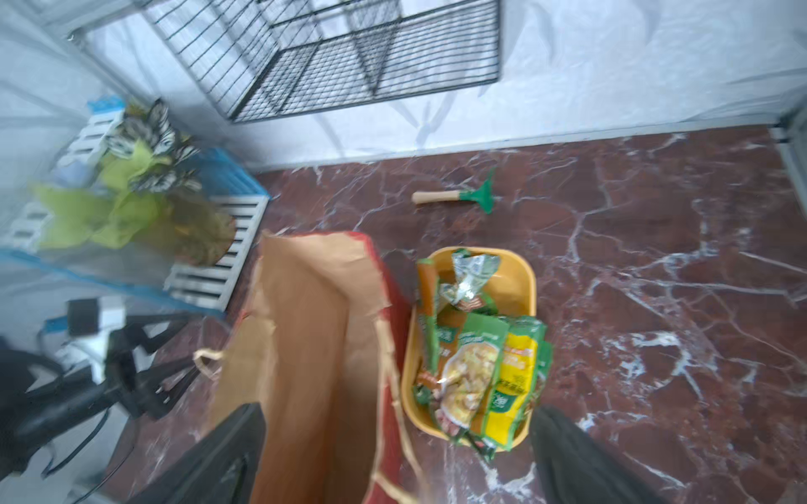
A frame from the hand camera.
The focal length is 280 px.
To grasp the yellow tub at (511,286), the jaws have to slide right.
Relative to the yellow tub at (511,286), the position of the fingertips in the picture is lower.
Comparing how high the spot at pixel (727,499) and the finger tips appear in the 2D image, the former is lower.
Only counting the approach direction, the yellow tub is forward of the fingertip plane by 12.7 in.
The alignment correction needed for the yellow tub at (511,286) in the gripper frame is 7.2 in to the right and 6.2 in down.
